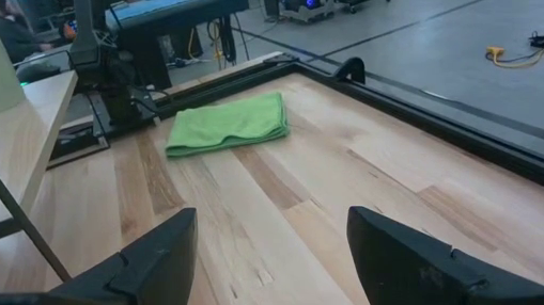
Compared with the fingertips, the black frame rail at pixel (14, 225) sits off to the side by 153 millimeters left.
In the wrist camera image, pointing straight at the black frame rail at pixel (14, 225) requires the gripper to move down.
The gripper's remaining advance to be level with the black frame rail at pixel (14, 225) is 93 millimeters.
